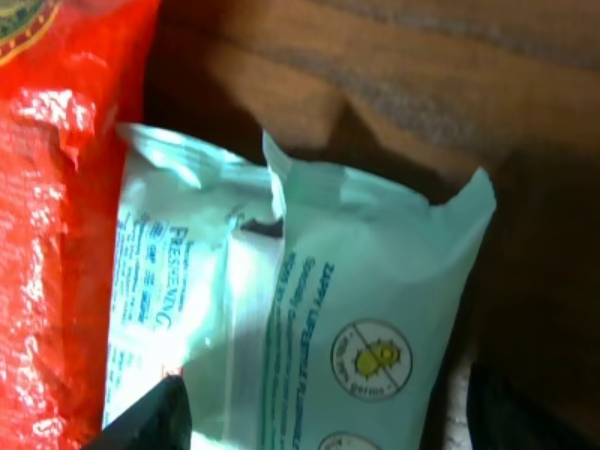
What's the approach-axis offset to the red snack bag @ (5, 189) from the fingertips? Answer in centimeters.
Approx. 2.5 centimeters.

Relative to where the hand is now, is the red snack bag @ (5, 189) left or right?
Left, no doubt.

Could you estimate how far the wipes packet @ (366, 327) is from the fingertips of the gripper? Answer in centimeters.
I'd put it at 2.7 centimeters.

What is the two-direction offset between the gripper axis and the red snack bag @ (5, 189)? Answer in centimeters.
The gripper should go 6.6 centimeters left and 3.7 centimeters up.

